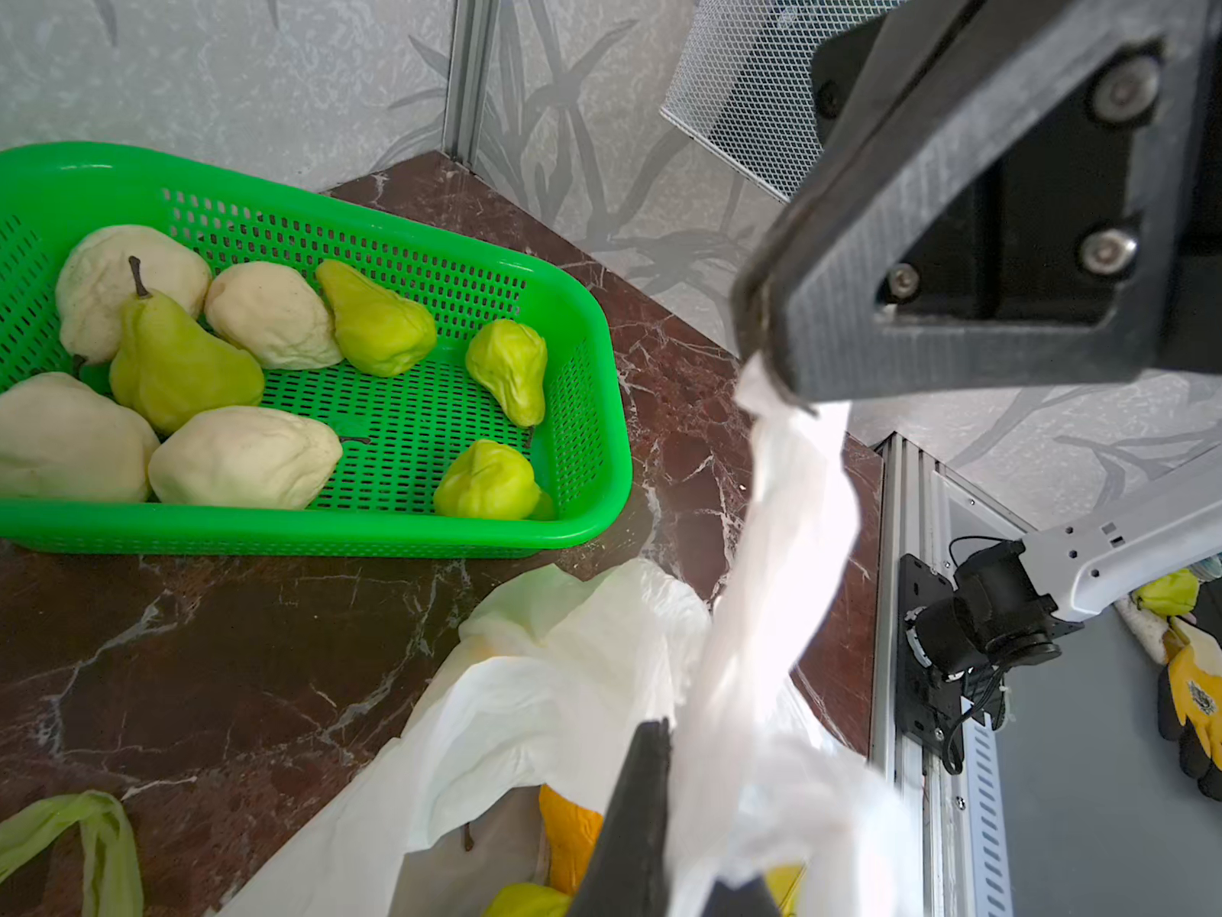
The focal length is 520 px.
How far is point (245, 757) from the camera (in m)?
0.275
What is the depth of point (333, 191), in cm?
53.7
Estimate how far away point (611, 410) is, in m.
0.400
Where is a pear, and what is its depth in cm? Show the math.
Location: (385, 329)
Edges: (347, 359), (385, 289)
Span in the image = √((385 - 347)² + (359 - 289)²) = 80 px
Actual span ≈ 5.8 cm
Distance from the camera = focal length × actual span / span in the image = 520 × 5.8 / 80 = 37.7 cm
